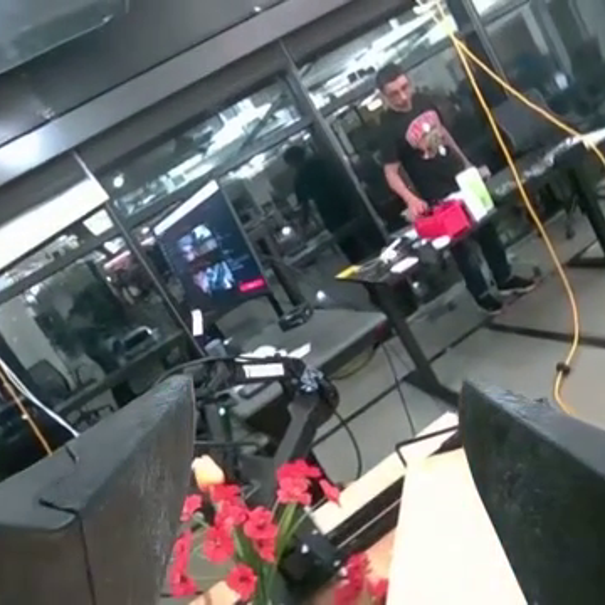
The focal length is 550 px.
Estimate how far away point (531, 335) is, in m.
2.906
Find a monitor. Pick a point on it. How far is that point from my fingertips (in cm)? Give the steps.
Where the fingertips would meet: pixel (337, 394), depth ≈ 10.9 cm
Monitor: pixel (200, 236), depth ≈ 147.1 cm
Ahead = object depth - fingertip depth = 147.1 - 10.9 = 136.2 cm
Right of the fingertips ≈ -23.7 cm
Down from the fingertips ≈ -19.6 cm
Total distance = √(ahead² + right² + down²) = √(136.2² + (-23.7)² + (-19.6)²) = 139.6 cm
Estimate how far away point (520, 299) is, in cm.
336.6
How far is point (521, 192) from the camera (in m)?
2.586
